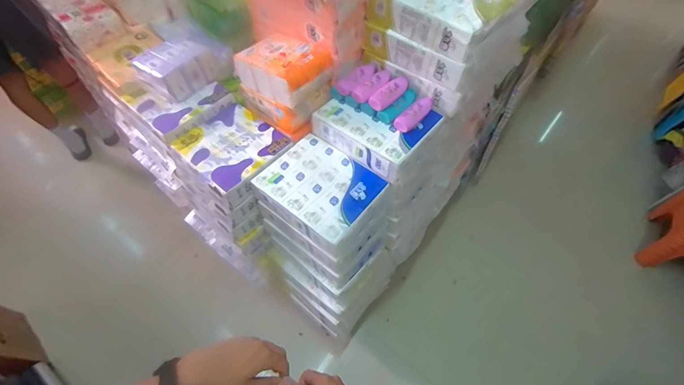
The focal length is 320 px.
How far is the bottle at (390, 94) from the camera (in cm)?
98.4
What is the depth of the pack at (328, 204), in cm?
98.0
